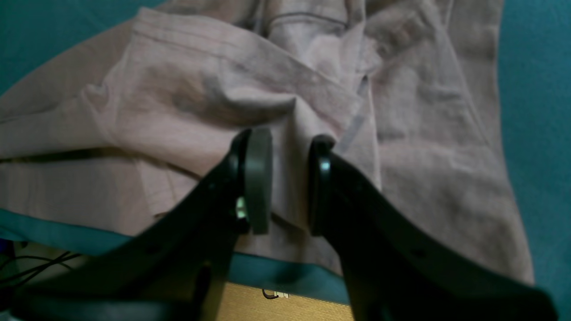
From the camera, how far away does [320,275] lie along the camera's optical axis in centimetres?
14.1

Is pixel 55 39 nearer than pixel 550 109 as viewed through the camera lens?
No

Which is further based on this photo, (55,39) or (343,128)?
(55,39)

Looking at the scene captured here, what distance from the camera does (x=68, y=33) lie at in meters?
0.23

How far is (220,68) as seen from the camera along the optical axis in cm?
12.2

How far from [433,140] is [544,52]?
0.06 metres

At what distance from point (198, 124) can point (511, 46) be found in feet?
0.51

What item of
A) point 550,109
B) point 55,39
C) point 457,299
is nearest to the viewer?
point 457,299

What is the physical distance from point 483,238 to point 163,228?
5.40 inches

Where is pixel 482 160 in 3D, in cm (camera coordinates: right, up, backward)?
(9.2, 0.0, -11.4)

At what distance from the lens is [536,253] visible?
110 mm

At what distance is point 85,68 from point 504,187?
0.31 metres

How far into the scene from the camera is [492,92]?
11.2cm

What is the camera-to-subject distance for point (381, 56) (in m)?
0.12

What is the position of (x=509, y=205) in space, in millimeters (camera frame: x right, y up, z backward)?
(103, -21, -111)

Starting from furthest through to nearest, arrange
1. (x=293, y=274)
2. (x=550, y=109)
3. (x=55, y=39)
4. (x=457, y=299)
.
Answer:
1. (x=55, y=39)
2. (x=293, y=274)
3. (x=550, y=109)
4. (x=457, y=299)

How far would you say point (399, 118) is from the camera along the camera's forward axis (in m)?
0.12

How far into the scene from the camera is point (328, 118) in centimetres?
11.8

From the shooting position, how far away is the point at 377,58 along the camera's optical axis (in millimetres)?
123

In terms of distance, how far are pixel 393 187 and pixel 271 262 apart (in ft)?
0.28

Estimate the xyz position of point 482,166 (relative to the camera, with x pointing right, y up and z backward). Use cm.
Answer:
(9.1, -0.3, -11.3)
